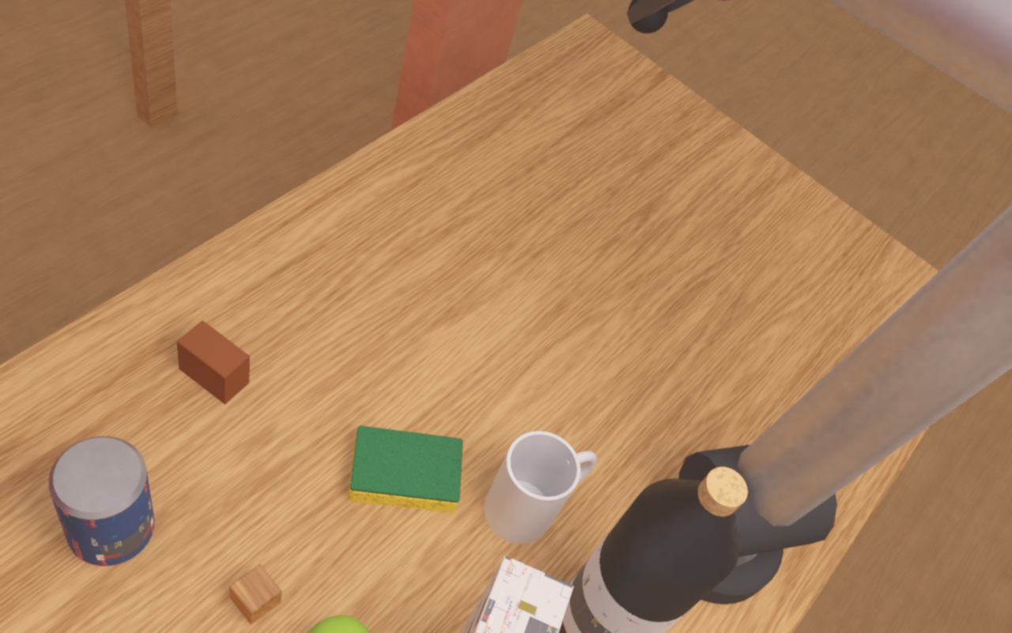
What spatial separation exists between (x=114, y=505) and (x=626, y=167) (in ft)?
2.57

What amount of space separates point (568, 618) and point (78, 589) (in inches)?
16.73

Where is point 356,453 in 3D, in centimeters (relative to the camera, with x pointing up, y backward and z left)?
(-13.2, -93.7, 14.4)

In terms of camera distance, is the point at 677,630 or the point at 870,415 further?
the point at 677,630

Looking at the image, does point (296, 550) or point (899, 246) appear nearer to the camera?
point (296, 550)

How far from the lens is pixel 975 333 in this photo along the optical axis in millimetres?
607

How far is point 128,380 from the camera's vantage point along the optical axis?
961 mm

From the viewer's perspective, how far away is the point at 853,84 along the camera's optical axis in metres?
3.00

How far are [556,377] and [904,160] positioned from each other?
84.59 inches

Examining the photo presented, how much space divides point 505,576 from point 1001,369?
36.7cm

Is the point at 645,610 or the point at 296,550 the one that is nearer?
the point at 645,610

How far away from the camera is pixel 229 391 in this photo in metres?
0.96

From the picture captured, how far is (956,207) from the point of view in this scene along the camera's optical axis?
277.1cm

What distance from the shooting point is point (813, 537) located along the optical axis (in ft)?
2.95

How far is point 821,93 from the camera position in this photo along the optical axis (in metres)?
2.94

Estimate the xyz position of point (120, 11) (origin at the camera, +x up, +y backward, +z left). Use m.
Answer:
(0.773, -2.473, 0.977)

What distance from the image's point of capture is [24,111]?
7.283ft
